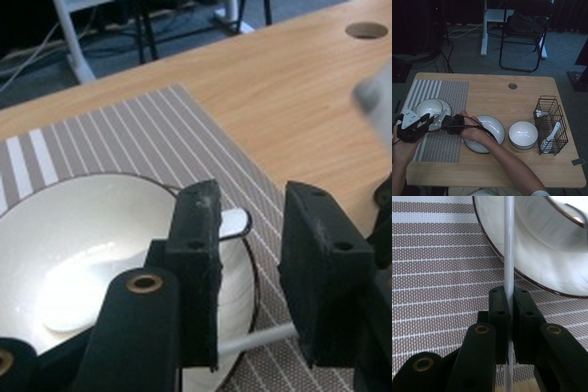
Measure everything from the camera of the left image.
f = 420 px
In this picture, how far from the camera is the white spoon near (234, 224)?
The white spoon near (234, 224) sits about 19.2 cm away.
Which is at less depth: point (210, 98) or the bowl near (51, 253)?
The closer one is the bowl near (51, 253).
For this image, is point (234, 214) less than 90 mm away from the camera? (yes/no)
no
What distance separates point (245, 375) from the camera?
It's about 22.9 cm away.
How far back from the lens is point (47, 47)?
Roughly 196.9 cm from the viewpoint.
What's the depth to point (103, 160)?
38.1 cm from the camera.
